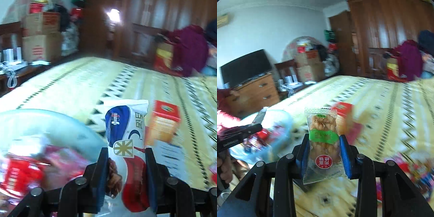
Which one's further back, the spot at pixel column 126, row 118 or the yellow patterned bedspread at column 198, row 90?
the yellow patterned bedspread at column 198, row 90
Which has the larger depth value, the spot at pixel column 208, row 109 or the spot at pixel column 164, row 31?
the spot at pixel column 164, row 31
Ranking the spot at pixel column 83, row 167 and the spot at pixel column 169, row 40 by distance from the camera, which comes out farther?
the spot at pixel column 169, row 40
